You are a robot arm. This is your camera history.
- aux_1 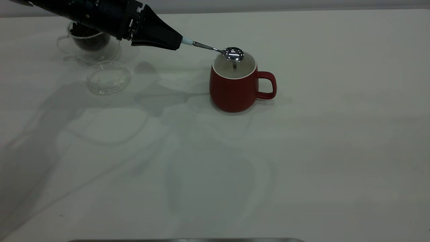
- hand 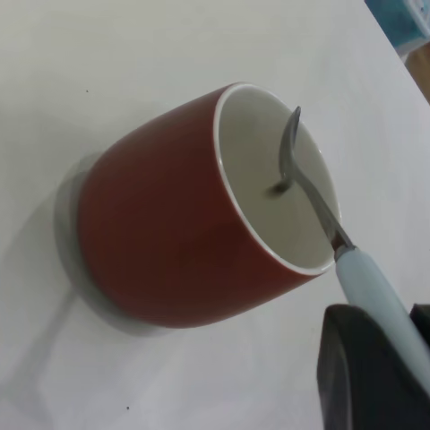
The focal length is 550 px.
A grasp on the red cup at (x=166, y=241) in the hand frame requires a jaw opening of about 91 millimeters.
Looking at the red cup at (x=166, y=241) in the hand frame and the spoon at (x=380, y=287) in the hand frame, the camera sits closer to the spoon.
